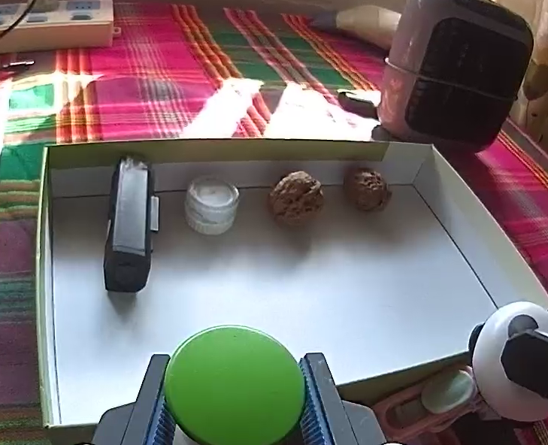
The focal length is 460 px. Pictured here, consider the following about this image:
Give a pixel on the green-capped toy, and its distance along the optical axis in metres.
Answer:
(235,389), 0.098 metres

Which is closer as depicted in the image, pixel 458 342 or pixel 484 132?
pixel 458 342

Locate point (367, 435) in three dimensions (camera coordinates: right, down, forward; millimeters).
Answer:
(20, 42, 85)

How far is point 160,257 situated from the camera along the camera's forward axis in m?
0.21

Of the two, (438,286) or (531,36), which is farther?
(531,36)

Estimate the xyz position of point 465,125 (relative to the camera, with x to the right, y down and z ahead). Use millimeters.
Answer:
(155, -79, 346)

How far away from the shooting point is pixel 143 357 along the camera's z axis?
175mm

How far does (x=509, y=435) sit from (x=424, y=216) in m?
0.15

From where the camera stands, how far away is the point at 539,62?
18.56 inches

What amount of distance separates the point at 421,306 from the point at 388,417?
8.3 cm

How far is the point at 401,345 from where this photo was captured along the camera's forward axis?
0.21 meters

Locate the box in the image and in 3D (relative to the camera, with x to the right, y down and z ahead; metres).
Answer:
[463, 258], at (0.119, 0.021, 0.273)

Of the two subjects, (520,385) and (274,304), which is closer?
(520,385)

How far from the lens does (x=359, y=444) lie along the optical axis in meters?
0.08

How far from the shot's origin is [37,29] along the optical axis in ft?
1.11

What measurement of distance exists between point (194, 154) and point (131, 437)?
0.18 m

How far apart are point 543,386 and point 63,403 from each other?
17.0cm

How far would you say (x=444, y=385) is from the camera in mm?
166

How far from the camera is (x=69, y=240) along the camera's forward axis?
20.8 centimetres
